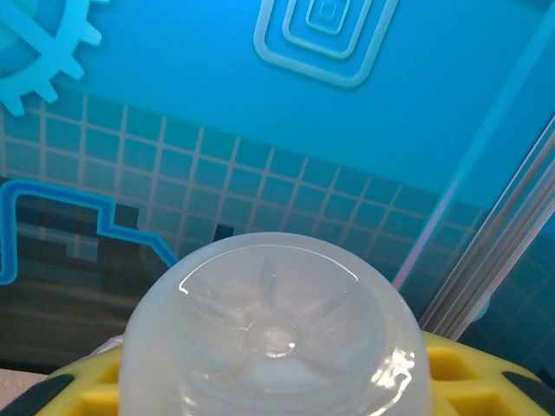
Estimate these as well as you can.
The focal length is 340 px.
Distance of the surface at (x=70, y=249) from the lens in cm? The depth is 39.4 cm.
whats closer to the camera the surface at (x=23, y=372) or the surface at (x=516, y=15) Going with the surface at (x=516, y=15).
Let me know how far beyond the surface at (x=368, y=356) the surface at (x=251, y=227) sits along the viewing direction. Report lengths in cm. Roughly 33.2 cm.
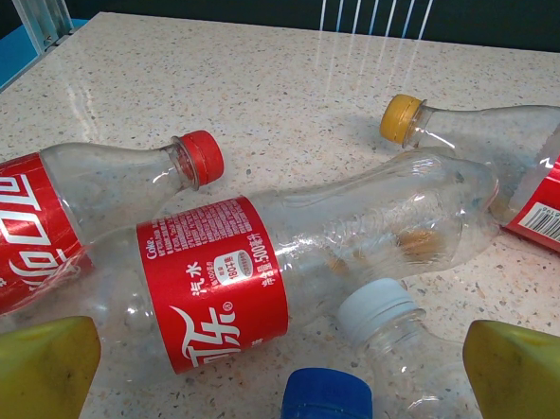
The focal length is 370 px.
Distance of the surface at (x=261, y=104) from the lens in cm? The depth is 30.4 cm.
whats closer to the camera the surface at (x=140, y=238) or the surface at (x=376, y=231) Going with the surface at (x=140, y=238).
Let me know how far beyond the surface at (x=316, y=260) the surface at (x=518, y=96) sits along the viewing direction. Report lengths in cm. Roughly 18.5 cm.
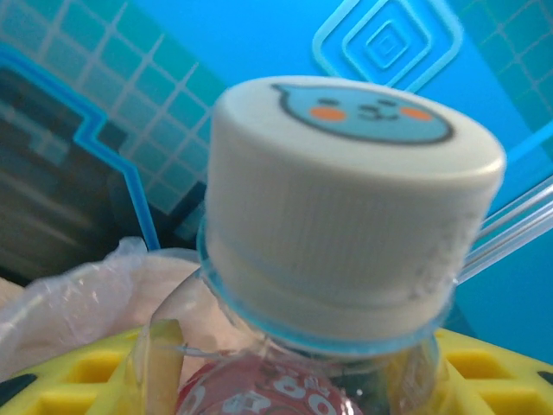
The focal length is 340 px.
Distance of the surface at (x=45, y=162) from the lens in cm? The depth is 37.2 cm.
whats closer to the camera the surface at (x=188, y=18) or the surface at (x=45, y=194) Going with the surface at (x=188, y=18).
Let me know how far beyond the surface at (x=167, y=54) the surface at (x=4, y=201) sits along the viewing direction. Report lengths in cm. Roughly 7.8 cm.
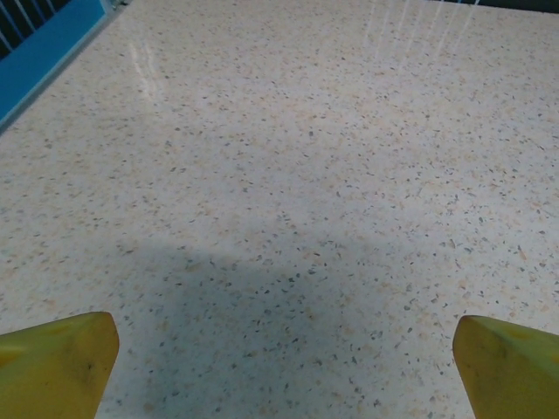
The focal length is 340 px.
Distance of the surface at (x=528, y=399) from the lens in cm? The depth is 6.7 cm.
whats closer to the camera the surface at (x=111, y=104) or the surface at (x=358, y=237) Going with the surface at (x=358, y=237).
